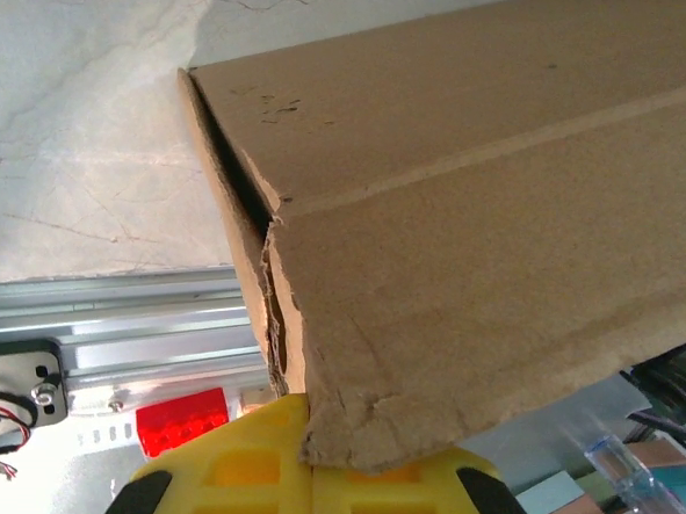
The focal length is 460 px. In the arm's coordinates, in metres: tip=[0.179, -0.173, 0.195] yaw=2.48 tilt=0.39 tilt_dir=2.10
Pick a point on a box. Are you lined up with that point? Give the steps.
Box: pixel (466, 200)
Spot straight below the gripper: (181, 133)
Offset right in the picture ~ 0.055 m
Offset up in the picture ~ 0.025 m (measured in the arm's xy plane; from this camera angle, the point appears below the landing spot)
Picture right, in the arm's axes = (cos(yaw), sin(yaw)) = (cos(2.48), sin(2.48)) = (-0.789, 0.614)
Picture up, in the arm's axes = (-sin(yaw), cos(yaw)) = (-0.614, -0.789)
Move = offset right * picture right + offset up * picture up = 0.055 * (-0.789, 0.614) + 0.025 * (-0.614, -0.789) = (-0.059, 0.014) m
Target = tip + move = (0.179, -0.173) + (-0.059, 0.014) = (0.120, -0.159) m
Length of the move = sqrt((-0.059)**2 + 0.014**2) = 0.061 m
Lined up (within 0.02 m)? 0.061 >= 0.02, so no
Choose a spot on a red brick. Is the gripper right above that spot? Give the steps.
Red brick: pixel (181, 422)
Spot straight below the gripper: (181, 133)
Offset right in the picture ~ -0.035 m
Offset up in the picture ~ -0.206 m
Picture right, in the arm's axes = (cos(yaw), sin(yaw)) = (cos(2.48), sin(2.48)) = (-0.789, 0.614)
Picture up, in the arm's axes = (-sin(yaw), cos(yaw)) = (-0.614, -0.789)
Move = offset right * picture right + offset up * picture up = -0.035 * (-0.789, 0.614) + (-0.206) * (-0.614, -0.789) = (0.154, 0.141) m
Target = tip + move = (0.179, -0.173) + (0.154, 0.141) = (0.333, -0.032) m
Length of the move = sqrt(0.154**2 + 0.141**2) = 0.209 m
Lined up (within 0.02 m)? 0.209 >= 0.02, so no
